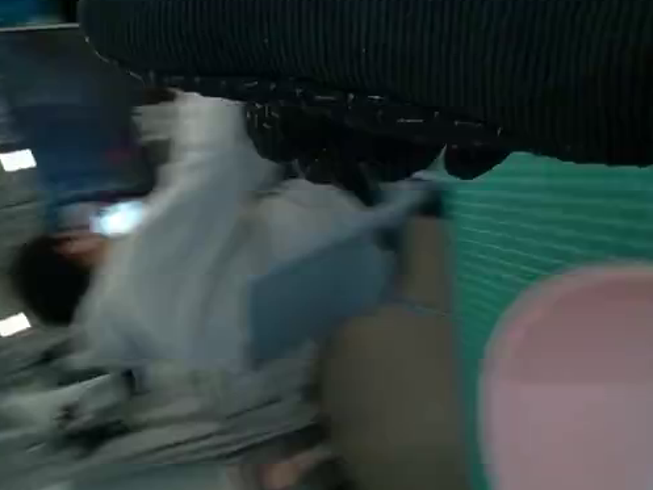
which is deeper pixel (560, 267) or pixel (229, 241)
=> pixel (229, 241)
Let me check the distance from pixel (555, 372) to pixel (229, 241). Use centimeters. A rough figure will do. Digits only.
=> 67
Which of the two, pixel (633, 443) or pixel (649, 235), is further from the camera?
=> pixel (649, 235)
camera to pixel (555, 372) distance pls
Use centimeters. A rough figure will do. Digits only.
=> 27
How big is the depth gap between pixel (63, 279) and pixel (601, 325) (centimeters)? A rough figure will do. Digits only.
=> 77
